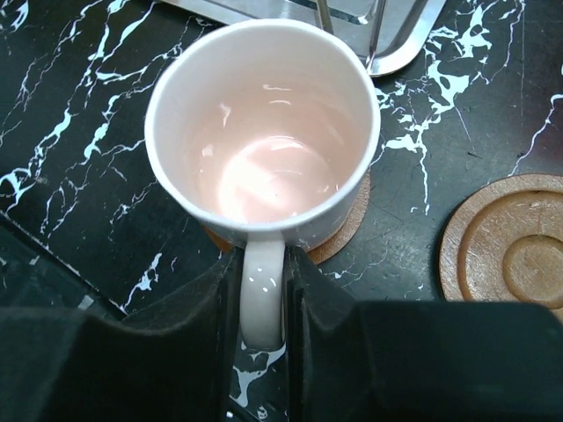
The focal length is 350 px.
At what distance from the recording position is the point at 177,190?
0.12 meters

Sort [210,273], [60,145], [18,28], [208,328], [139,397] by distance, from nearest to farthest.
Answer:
[139,397] → [208,328] → [210,273] → [60,145] → [18,28]

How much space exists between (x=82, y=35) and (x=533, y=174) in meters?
0.34

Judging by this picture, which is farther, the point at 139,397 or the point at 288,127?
the point at 288,127

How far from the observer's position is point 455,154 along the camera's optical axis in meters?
0.21

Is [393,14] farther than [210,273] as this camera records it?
Yes

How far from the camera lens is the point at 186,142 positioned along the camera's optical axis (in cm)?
15.4

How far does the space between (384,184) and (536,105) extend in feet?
0.34

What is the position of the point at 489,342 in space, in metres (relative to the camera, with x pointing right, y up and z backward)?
(0.019, -0.012, -0.032)

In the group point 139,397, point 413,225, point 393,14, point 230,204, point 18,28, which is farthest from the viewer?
point 18,28

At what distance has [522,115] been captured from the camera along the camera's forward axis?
8.34 inches

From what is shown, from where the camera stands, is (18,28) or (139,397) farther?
(18,28)

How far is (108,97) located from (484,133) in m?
0.26

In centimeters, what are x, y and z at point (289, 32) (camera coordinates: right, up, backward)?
(0.3, 7.3, -13.8)

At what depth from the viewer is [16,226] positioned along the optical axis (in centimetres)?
25.1

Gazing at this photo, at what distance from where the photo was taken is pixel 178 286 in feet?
0.73

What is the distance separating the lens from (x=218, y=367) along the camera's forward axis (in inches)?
3.71

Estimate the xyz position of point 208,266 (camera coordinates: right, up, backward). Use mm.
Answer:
(-48, -34, -223)

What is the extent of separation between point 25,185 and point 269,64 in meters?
0.22

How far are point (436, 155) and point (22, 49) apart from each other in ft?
1.09

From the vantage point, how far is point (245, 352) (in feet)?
0.69

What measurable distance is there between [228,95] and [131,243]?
0.427 ft

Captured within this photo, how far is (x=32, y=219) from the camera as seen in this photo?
0.25 m
